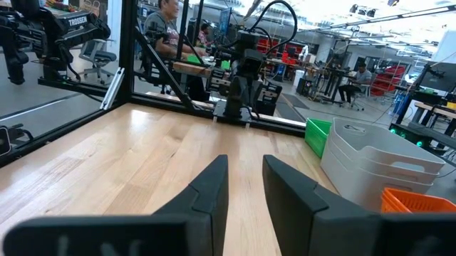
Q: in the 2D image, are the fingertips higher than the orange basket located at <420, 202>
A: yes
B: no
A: A
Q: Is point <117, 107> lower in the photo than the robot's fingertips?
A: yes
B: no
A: B
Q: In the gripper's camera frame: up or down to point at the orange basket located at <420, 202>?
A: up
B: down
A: B
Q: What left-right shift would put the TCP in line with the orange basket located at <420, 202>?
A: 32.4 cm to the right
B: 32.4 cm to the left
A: A
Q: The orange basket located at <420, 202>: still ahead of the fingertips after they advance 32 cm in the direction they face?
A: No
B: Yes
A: A
